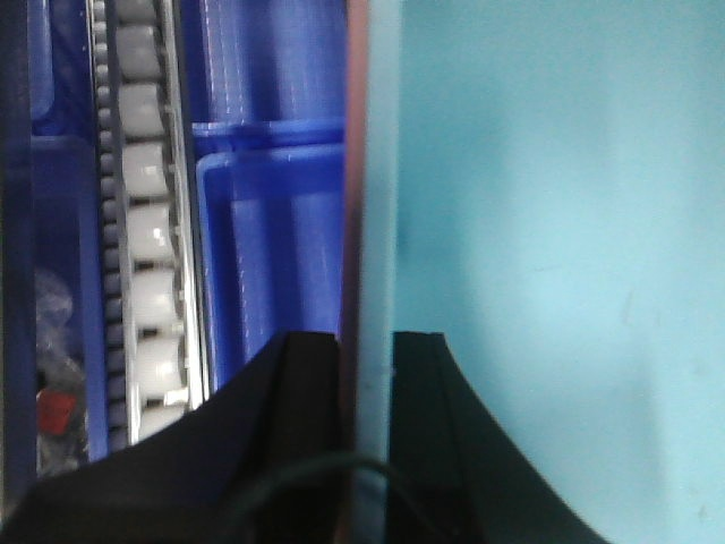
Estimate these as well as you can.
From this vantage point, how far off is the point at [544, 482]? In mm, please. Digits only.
73

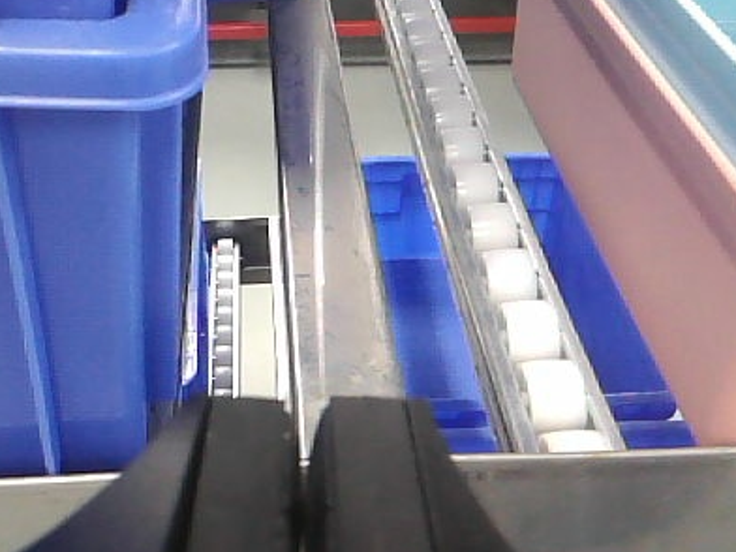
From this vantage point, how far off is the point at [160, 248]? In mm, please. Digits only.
279

